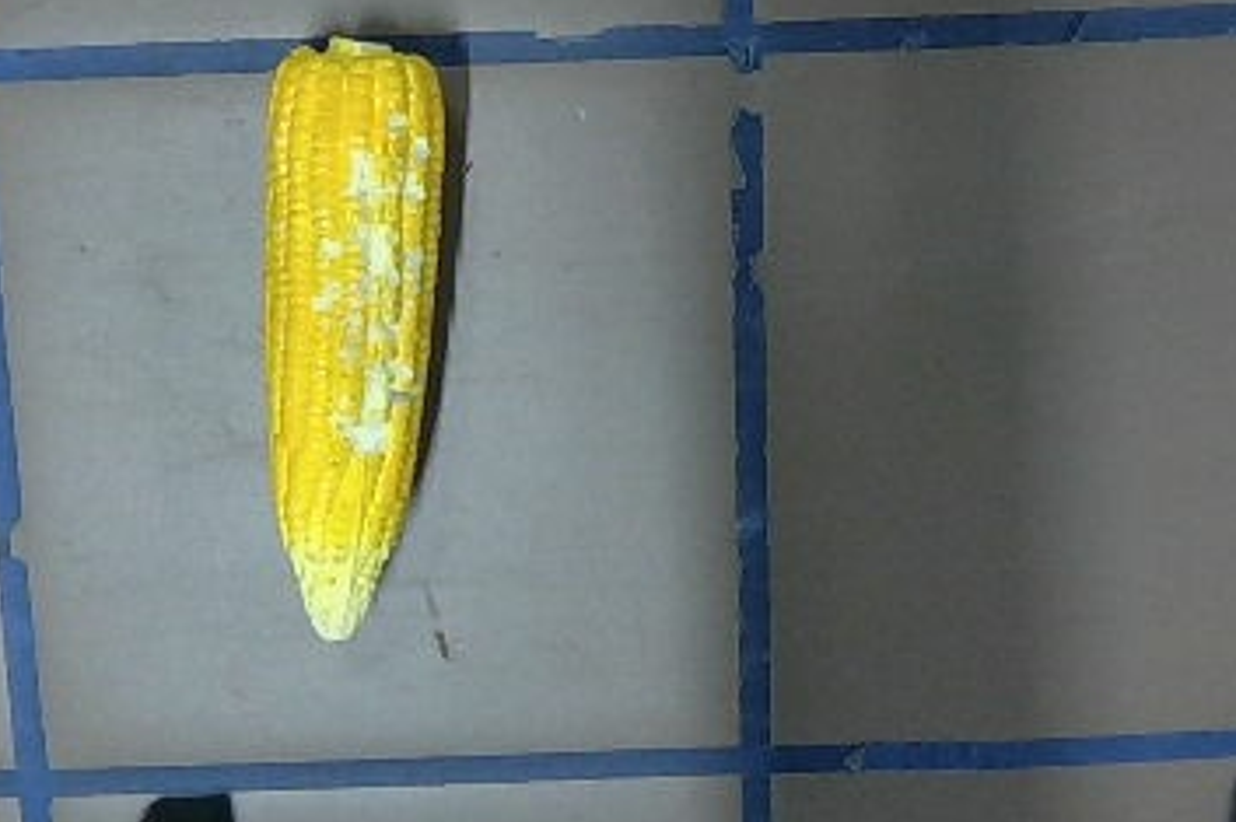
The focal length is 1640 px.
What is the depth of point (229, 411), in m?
0.515
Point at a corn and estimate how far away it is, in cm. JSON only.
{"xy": [355, 124], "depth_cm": 45.8}
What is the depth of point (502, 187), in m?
0.502
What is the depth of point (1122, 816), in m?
0.544
